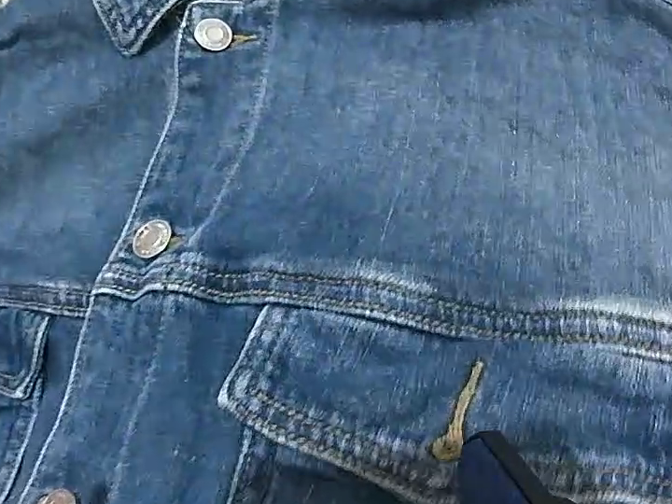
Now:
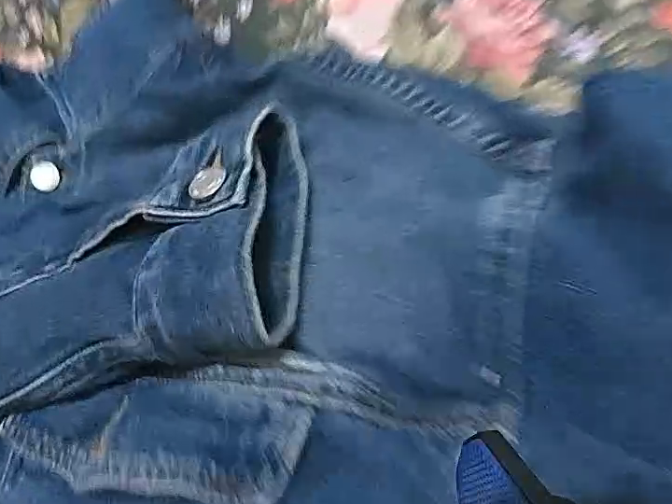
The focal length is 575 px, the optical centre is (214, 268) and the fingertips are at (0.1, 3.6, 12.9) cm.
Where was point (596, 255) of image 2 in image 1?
out of view
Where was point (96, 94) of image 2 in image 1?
out of view
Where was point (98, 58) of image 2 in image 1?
out of view
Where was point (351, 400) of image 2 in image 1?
out of view
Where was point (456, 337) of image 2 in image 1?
out of view
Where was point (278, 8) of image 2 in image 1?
out of view
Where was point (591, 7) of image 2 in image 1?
out of view
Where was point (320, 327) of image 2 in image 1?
out of view
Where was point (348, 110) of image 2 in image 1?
[671, 34]
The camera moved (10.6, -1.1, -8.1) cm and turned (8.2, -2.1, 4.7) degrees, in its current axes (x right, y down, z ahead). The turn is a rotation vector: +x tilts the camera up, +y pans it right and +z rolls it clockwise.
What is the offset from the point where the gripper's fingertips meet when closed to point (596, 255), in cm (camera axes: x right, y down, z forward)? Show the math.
Match in image 1: out of view, so can't triangulate
Depth ~ 13.8 cm
Right of the camera ~ 11.0 cm
Down from the camera ~ -0.4 cm
From the fingertips = (right, down, depth) - fingertips = (11.0, -0.4, 13.8) - (0.1, 3.6, 12.9) = (10.9, -4.0, 0.9) cm
Between the fingers? no
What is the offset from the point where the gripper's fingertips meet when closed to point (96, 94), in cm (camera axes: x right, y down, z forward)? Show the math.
Match in image 1: out of view, so can't triangulate
Depth ~ 32.0 cm
Right of the camera ~ -6.9 cm
Down from the camera ~ -10.2 cm
From the fingertips = (right, down, depth) - fingertips = (-6.9, -10.2, 32.0) - (0.1, 3.6, 12.9) = (-7.0, -13.8, 19.1) cm
Between the fingers? no
